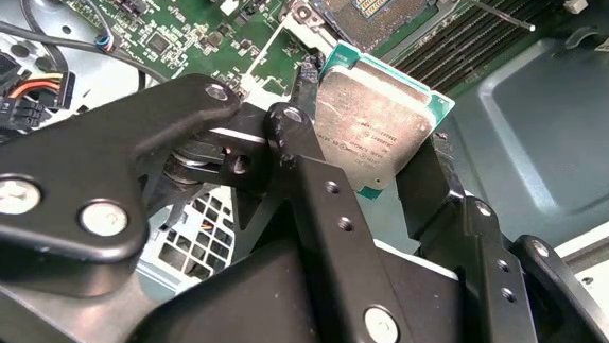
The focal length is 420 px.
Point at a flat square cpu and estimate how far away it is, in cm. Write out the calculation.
Position in the image: (375, 132)
Opposite edges: (317, 97), (415, 151)
Span in the image = √((415 − 317)² + (151 − 97)²) = 112 px
Physical span ≈ 3.9 cm
Distance from the camera = focal length × physical span ÷ span in the image = 420 × 3.9 ÷ 112 = 14.6 cm
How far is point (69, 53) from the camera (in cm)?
29.1
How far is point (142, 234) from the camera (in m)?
0.06
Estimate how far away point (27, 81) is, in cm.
23.6
